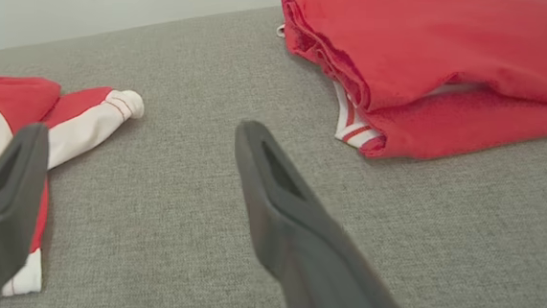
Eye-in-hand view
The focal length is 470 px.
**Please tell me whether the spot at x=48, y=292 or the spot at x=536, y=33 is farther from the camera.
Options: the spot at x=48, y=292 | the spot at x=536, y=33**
the spot at x=536, y=33

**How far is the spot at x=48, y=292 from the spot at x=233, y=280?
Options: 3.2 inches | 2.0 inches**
3.2 inches

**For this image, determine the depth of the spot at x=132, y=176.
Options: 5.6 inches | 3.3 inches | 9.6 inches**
9.6 inches

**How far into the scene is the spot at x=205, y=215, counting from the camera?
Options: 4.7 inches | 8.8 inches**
8.8 inches

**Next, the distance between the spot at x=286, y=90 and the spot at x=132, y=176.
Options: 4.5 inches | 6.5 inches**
4.5 inches

